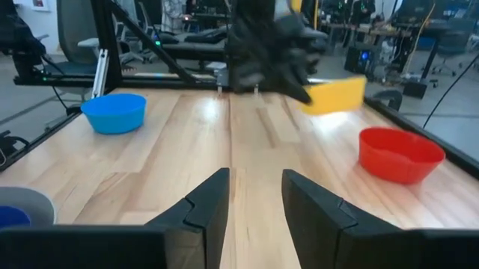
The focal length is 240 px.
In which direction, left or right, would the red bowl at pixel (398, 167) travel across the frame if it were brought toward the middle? left
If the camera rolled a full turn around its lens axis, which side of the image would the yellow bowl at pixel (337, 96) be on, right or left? right
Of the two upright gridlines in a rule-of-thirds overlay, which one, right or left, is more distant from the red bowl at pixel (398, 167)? left
